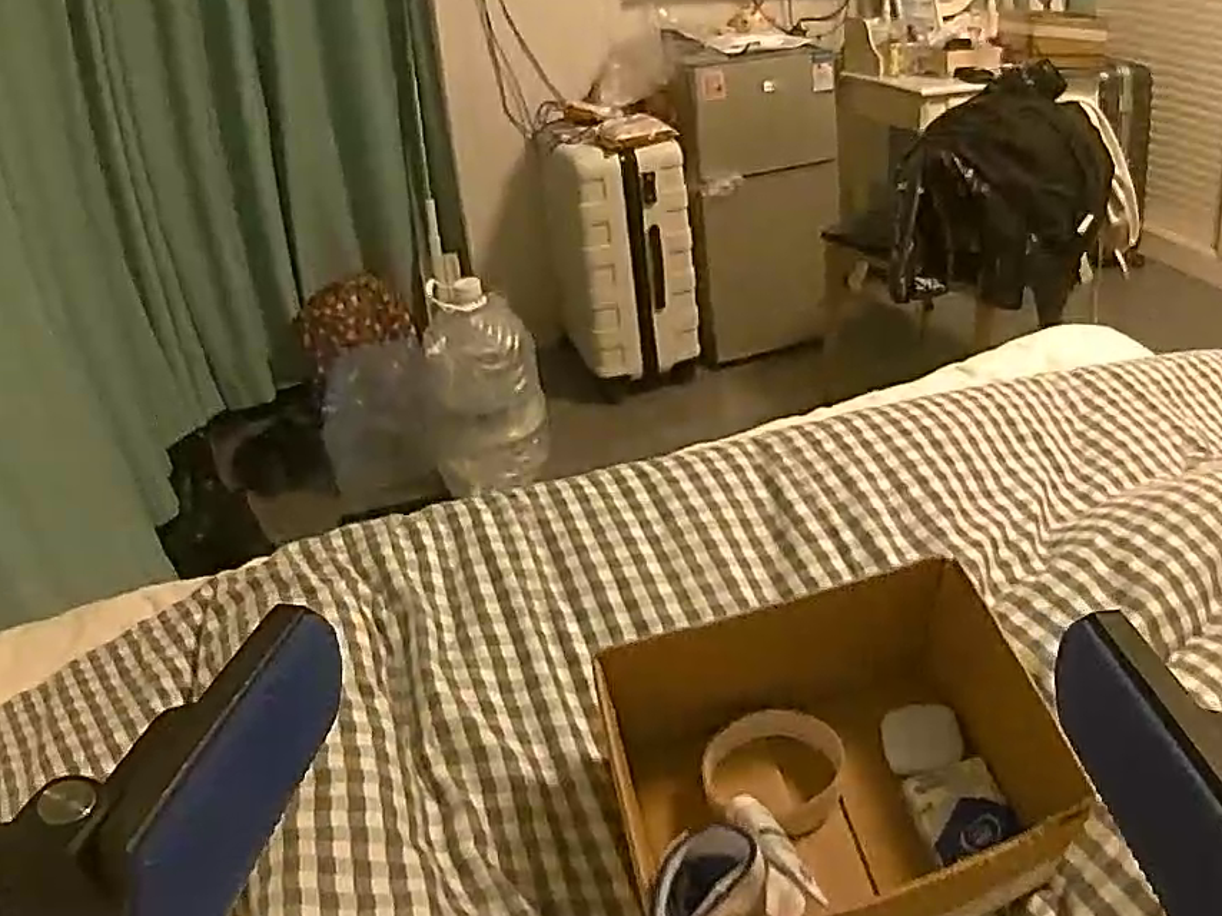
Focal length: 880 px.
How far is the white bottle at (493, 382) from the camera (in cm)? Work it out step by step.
True span ≈ 23.7 cm
Edge pixels: (429, 390), (538, 377)
Span in the image = √((538 - 429)² + (390 - 377)²) = 110 px
Depth = focal length · true span / span in the image = 880 · 23.7 / 110 = 189.6 cm
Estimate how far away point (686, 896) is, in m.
0.324
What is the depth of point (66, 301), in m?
1.423
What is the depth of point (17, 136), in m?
1.253
